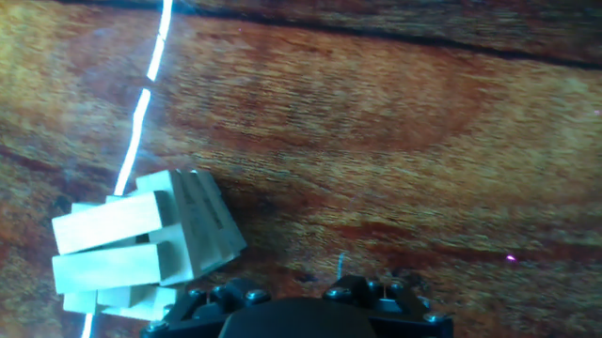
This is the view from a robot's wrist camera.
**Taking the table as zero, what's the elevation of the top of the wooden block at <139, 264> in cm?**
It reaches 10.4 centimeters.

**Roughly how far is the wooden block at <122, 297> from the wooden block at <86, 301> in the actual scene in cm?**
Just about 2.7 centimeters.

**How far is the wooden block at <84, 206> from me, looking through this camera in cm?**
Somewhere near 29.2 centimeters.

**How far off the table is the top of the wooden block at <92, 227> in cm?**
It reaches 10.5 centimeters.

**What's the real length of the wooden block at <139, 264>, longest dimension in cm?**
Roughly 7.7 centimeters at its longest.

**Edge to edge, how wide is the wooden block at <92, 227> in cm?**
About 2.5 centimeters.

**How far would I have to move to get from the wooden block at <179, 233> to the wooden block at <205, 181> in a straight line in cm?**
About 7.5 centimeters, straight-line.

